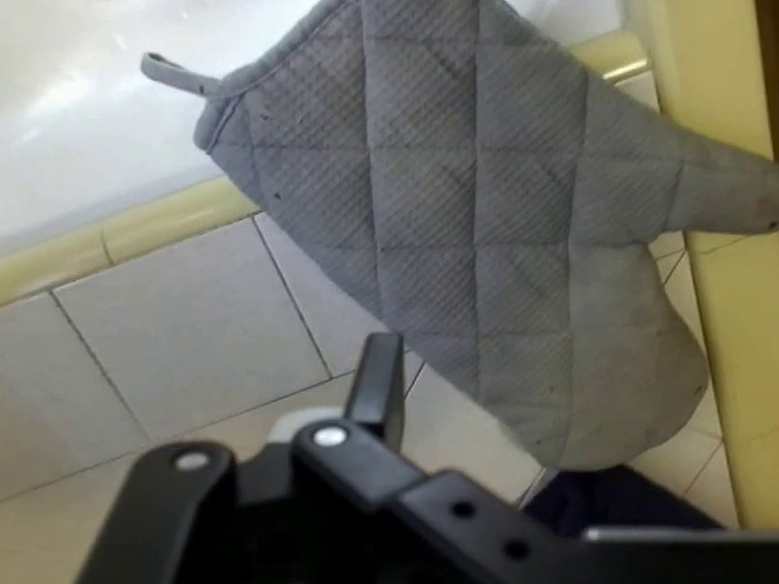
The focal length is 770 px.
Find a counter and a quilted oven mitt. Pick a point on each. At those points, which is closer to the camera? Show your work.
Counter: pixel (194, 332), depth ≈ 40.8 cm
Quilted oven mitt: pixel (470, 208), depth ≈ 36.1 cm
Comparison: 36.1 < 40.8
Closer to the camera: quilted oven mitt
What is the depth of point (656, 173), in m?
0.363
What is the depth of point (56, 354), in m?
0.400
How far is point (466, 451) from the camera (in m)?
0.471
